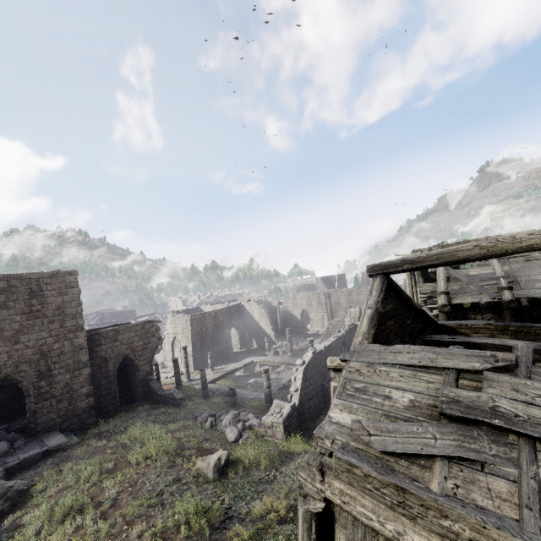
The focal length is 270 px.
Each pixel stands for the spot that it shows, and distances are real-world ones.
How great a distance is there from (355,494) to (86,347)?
1997 cm

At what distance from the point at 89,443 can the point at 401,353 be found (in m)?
17.4

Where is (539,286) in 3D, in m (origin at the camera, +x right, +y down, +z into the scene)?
(12.29, 0.71, 12.35)

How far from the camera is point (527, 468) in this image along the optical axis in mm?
3256

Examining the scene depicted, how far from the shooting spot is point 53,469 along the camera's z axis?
12.9 m

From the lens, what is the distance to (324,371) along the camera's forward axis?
19.4 m

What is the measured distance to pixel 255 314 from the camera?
40.7m

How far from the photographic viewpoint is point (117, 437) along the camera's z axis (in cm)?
1502

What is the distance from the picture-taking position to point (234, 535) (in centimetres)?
806

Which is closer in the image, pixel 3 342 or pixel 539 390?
pixel 539 390

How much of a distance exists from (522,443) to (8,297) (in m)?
22.3

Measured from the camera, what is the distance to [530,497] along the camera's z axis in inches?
120

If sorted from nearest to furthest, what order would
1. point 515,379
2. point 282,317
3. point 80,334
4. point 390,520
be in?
point 390,520 → point 515,379 → point 80,334 → point 282,317

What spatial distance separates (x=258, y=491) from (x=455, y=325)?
10.0 metres

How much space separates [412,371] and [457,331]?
740 cm

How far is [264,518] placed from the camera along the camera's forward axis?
28.9ft

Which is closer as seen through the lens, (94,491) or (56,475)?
(94,491)

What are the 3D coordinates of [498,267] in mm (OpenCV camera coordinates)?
(12041, -156, 14297)

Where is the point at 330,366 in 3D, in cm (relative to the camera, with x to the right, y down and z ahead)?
(210, 338, 953)

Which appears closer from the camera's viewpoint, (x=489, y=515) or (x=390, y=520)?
(x=489, y=515)

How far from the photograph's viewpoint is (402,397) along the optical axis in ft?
15.4

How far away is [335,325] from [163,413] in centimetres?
2161

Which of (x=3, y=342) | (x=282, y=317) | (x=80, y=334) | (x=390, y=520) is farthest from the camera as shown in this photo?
(x=282, y=317)
